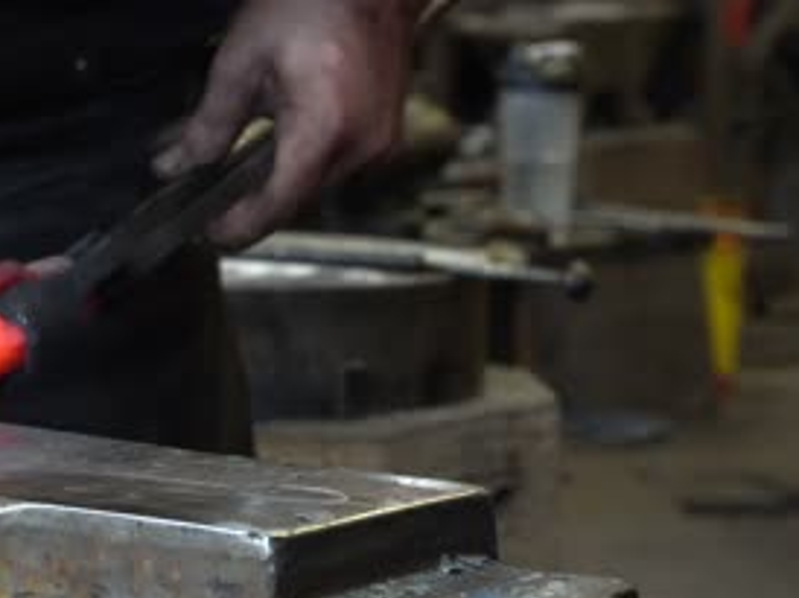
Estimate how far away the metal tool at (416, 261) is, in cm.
422.5
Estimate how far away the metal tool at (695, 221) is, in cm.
629.2
